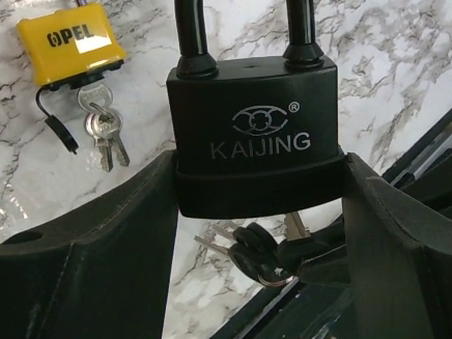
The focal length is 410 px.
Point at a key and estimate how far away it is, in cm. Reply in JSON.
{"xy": [96, 94], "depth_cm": 23.3}
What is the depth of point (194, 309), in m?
0.308
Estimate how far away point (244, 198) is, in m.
0.129
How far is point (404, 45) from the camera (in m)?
0.455
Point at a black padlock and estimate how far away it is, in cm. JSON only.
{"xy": [255, 118], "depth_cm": 12.1}
